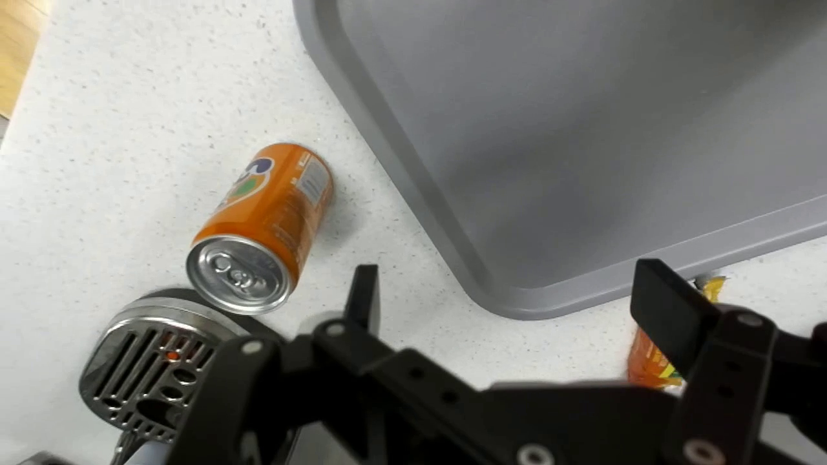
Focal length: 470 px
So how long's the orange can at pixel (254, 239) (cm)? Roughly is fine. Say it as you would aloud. eleven centimetres
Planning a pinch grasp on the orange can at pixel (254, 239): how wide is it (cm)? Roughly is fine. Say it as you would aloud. five centimetres
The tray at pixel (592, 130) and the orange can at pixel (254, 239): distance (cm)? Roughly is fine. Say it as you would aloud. twenty-one centimetres
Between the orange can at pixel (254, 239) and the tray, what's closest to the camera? the orange can
